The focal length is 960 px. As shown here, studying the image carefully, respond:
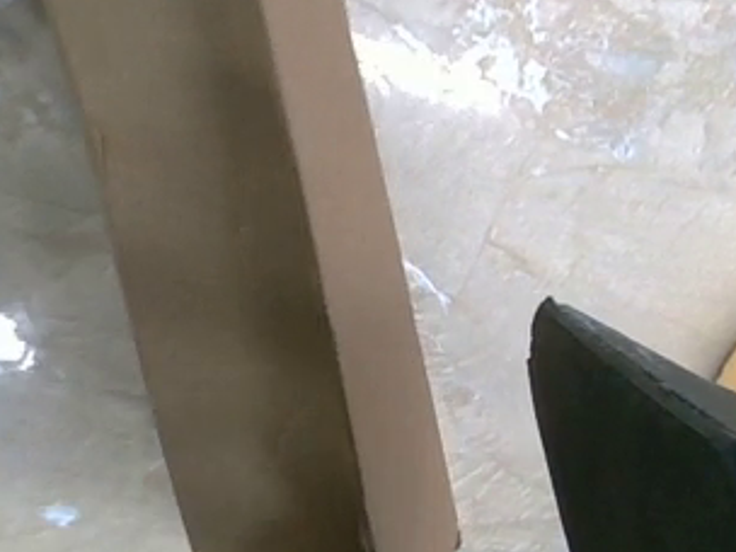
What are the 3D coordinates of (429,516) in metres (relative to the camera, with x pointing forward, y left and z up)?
(0.178, -0.011, -0.044)

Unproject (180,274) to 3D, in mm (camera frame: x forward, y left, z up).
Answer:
(170, 34, 0)

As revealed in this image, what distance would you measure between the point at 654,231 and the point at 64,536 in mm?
196

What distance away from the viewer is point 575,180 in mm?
290

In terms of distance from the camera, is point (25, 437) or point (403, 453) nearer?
point (403, 453)

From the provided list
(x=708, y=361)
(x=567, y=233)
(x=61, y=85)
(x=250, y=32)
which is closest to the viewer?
(x=250, y=32)

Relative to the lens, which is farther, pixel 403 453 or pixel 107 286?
pixel 107 286

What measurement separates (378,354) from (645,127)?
0.167 meters

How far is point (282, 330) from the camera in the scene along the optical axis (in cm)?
17.5

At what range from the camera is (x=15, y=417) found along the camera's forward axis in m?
0.255

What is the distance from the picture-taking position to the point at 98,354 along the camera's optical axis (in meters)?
0.258

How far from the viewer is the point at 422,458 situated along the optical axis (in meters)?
0.179

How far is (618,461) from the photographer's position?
4.70 inches

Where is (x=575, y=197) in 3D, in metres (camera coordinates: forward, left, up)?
(0.291, -0.061, 0.024)

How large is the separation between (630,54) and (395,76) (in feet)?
0.239

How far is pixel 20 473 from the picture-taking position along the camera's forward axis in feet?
0.845

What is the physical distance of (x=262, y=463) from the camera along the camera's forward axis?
181 mm

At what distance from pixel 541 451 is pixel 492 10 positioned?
0.133 m

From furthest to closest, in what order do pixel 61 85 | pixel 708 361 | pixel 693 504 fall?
1. pixel 708 361
2. pixel 61 85
3. pixel 693 504

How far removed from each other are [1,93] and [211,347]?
0.363ft

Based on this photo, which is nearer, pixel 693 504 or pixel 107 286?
pixel 693 504

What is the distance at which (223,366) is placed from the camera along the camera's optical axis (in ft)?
0.576
